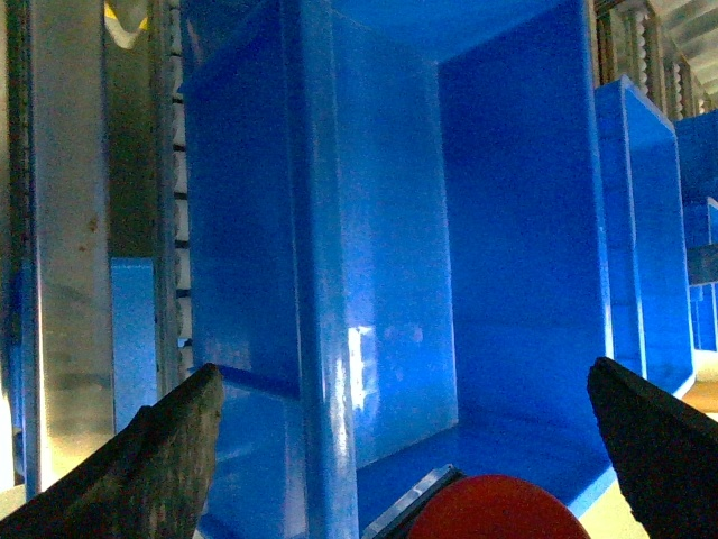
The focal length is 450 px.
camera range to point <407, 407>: 49.4 centimeters
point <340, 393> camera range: 19.0 centimeters
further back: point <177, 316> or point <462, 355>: Point <462, 355>
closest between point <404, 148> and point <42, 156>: Point <42, 156>
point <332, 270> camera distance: 19.0 centimeters
